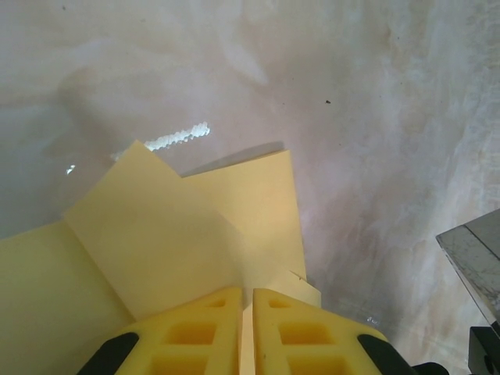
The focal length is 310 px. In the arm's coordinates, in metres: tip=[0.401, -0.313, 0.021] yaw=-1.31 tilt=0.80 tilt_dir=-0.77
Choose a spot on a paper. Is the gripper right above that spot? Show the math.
Paper: pixel (262, 203)
Spot straight below the gripper: (238, 297)
Gap right in the image ≈ 0.009 m
Gap up in the image ≈ 0.030 m
Image right, in the arm's axes = (cos(yaw), sin(yaw)) = (cos(-1.31), sin(-1.31)) = (0.258, -0.966)
Image up, in the arm's axes = (-sin(yaw), cos(yaw)) = (0.966, 0.258)
Move = gap right × image right + gap up × image up = 0.009 × (0.258, -0.966) + 0.030 × (0.966, 0.258) = (0.031, -0.001) m
Target = tip + move = (0.401, -0.313) + (0.031, -0.001) = (0.432, -0.314) m
Distance to move = √(0.031² + (-0.001)²) = 0.031 m
Lined up (within 0.02 m)? 0.031 ≥ 0.02, so no
